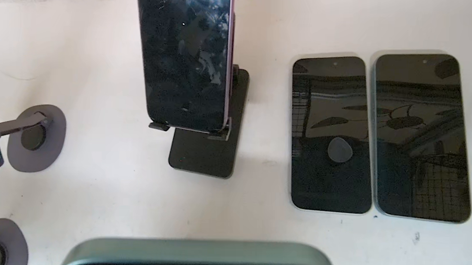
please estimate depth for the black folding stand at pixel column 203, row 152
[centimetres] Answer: 30.7cm.
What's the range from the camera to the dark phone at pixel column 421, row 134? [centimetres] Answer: 26.3cm.
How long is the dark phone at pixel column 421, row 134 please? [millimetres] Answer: 145mm.
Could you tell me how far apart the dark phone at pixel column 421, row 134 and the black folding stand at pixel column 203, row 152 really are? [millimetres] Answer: 202mm.
